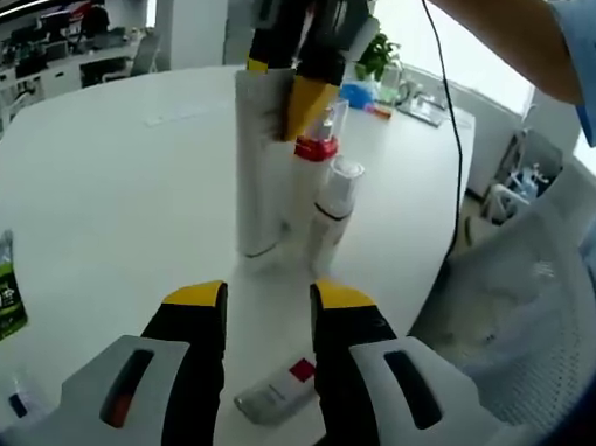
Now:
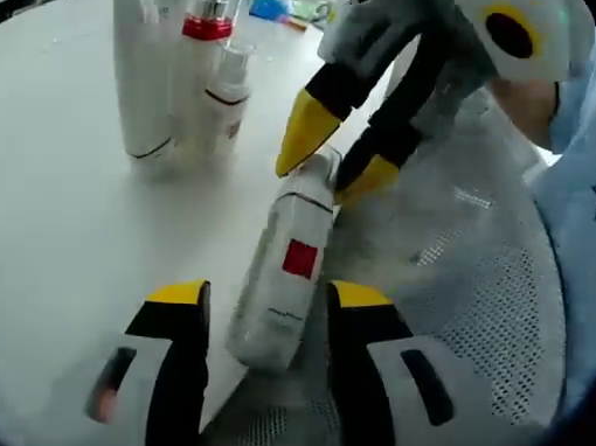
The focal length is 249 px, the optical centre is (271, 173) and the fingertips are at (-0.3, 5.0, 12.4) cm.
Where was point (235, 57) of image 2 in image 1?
[341, 178]
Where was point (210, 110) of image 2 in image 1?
[319, 222]
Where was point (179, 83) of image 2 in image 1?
[290, 195]
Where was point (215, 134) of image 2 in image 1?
[321, 243]
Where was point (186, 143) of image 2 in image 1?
[292, 244]
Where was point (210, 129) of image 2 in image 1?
[317, 238]
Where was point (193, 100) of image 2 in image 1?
[302, 211]
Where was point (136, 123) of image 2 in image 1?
[252, 228]
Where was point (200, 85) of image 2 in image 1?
[309, 198]
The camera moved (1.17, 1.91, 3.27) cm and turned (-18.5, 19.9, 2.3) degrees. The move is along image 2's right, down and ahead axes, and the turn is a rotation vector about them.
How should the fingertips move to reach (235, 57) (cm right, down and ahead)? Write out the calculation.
In image 1: (341, 178)
Lens distortion: too large to triangulate
Depth by eye ≈ 14.5 cm
Right of the camera ≈ -2.3 cm
Down from the camera ≈ -7.3 cm
Offset = (right, down, depth) - fingertips = (-2.3, -7.3, 14.5) - (-0.3, 5.0, 12.4) = (-2.0, -12.3, 2.1) cm
Between the fingers? no
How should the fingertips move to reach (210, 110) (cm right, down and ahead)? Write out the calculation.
In image 1: (319, 222)
Lens distortion: too large to triangulate
Depth by eye ≈ 17.6 cm
Right of the camera ≈ -4.5 cm
Down from the camera ≈ -4.7 cm
Offset = (right, down, depth) - fingertips = (-4.5, -4.7, 17.6) - (-0.3, 5.0, 12.4) = (-4.2, -9.7, 5.2) cm
Between the fingers? no
